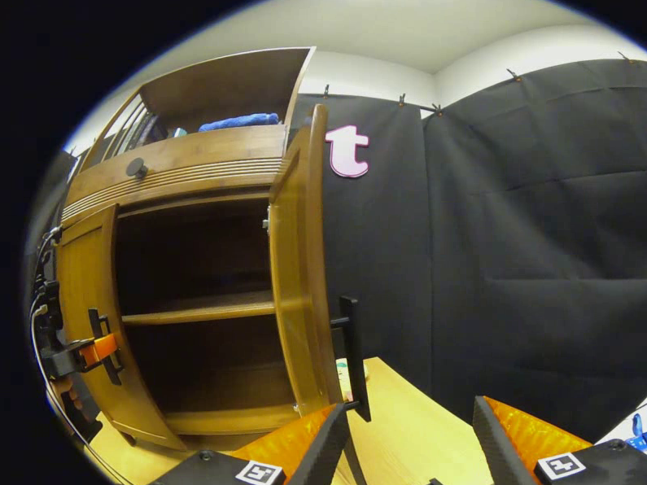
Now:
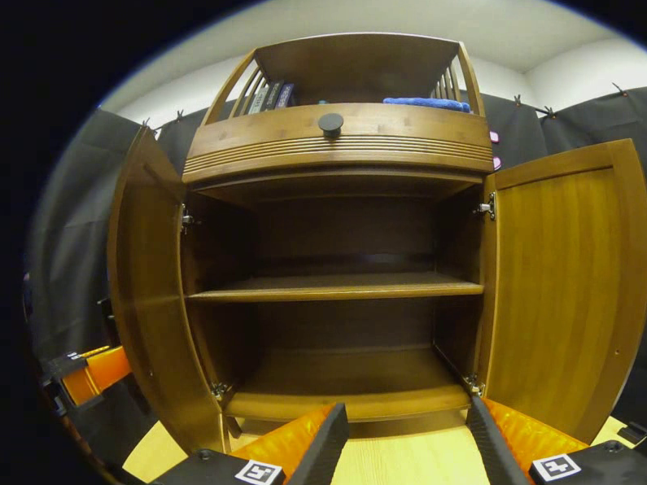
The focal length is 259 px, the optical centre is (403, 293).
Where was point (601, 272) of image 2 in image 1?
[298, 290]
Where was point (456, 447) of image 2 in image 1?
hidden
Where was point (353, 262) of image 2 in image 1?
[205, 283]
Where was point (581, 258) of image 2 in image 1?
[292, 273]
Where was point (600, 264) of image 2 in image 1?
[297, 281]
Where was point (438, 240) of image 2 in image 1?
hidden
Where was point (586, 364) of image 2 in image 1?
[318, 398]
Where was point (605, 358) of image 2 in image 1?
[322, 396]
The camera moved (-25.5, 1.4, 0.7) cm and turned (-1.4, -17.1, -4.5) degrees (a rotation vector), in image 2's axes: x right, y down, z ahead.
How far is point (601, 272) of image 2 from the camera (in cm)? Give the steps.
In image 1: (298, 290)
Lens distortion: too large to triangulate
Depth by eye: about 23.7 cm
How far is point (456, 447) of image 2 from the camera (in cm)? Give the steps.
In image 1: hidden, so can't triangulate
Depth by eye: about 49.8 cm
